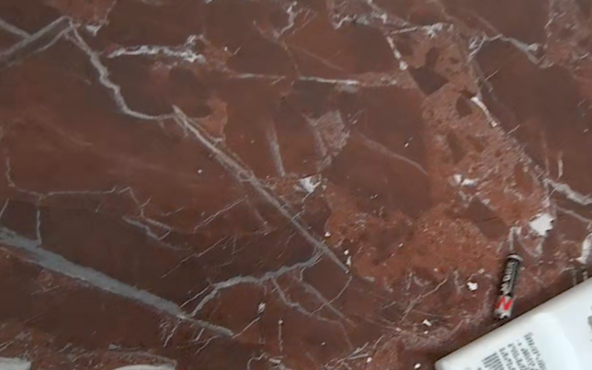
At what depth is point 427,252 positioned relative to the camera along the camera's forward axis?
303mm

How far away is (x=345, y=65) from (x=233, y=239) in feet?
0.48

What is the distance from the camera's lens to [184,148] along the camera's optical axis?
30.0cm

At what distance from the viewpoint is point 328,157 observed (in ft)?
1.04

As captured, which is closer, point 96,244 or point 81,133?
point 96,244

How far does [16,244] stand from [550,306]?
1.010 feet

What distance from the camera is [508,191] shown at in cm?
33.5

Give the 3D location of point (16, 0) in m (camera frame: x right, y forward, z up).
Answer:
(-0.161, 0.318, 0.099)

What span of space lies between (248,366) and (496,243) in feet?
0.60

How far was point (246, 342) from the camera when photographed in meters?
0.26

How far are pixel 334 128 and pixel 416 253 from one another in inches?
3.72

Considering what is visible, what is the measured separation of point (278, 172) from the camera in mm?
306

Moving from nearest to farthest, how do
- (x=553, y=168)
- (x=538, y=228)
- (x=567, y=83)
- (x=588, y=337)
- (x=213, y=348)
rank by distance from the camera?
(x=213, y=348), (x=588, y=337), (x=538, y=228), (x=553, y=168), (x=567, y=83)

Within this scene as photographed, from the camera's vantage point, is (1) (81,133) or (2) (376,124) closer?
(1) (81,133)

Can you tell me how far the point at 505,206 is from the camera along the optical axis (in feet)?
1.08

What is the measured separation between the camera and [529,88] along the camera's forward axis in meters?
0.38

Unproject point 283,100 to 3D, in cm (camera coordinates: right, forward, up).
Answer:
(-0.6, 32.7, 5.0)

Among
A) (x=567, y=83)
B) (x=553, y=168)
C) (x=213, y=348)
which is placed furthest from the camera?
(x=567, y=83)

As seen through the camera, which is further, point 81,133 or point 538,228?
point 538,228

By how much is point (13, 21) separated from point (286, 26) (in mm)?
162

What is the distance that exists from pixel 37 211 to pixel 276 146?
13.4 centimetres

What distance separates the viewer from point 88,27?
320 mm

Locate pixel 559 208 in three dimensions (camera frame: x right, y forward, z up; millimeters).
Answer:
(198, 338, -17)
